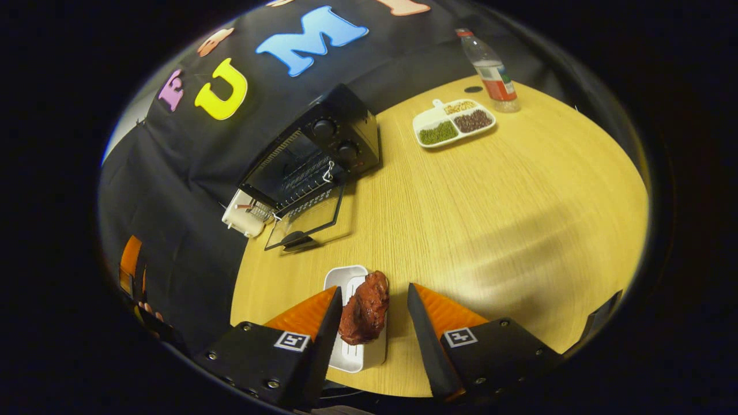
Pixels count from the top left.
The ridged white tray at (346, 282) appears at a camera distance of 22.6 centimetres.
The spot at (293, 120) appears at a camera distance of 26.6 centimetres.
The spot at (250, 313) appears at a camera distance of 37.1 centimetres.
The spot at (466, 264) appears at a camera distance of 16.2 centimetres.
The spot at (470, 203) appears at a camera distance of 19.8 centimetres.
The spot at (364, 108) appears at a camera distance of 41.7 centimetres.
